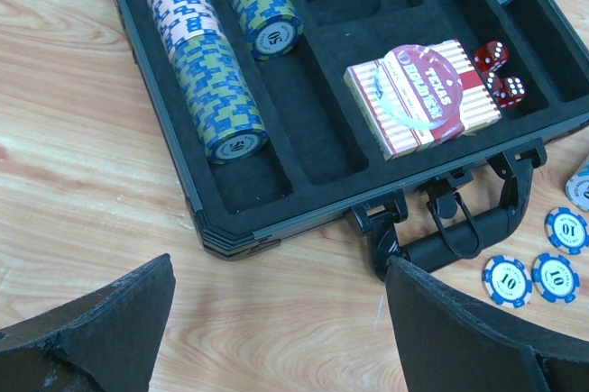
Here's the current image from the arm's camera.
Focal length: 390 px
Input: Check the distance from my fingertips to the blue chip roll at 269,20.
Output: 17.2 cm
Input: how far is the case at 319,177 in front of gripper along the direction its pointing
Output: 10.0 cm
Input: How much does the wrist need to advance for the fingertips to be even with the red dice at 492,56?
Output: 20.1 cm
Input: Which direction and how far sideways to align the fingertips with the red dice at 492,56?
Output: right by 15.9 cm
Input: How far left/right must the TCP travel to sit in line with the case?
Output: right by 2.5 cm
